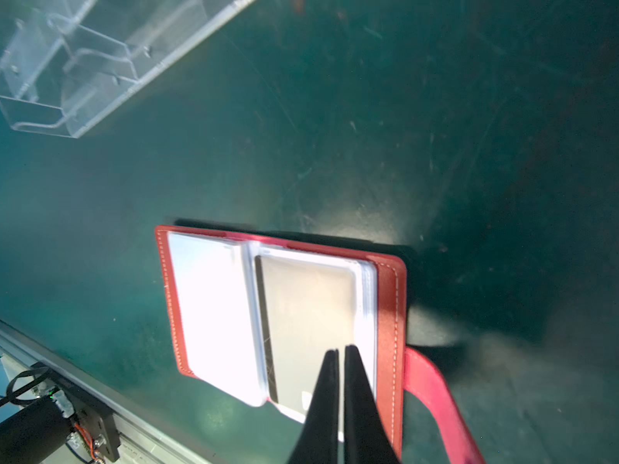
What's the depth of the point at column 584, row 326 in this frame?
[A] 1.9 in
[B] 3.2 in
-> B
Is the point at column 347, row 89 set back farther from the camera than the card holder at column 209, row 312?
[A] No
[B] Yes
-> A
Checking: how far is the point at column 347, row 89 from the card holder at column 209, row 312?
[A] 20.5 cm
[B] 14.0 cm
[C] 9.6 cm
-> B
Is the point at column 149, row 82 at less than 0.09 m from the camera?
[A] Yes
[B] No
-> B
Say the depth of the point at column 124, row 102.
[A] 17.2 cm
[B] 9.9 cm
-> A
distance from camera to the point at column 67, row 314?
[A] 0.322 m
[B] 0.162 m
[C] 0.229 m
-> A
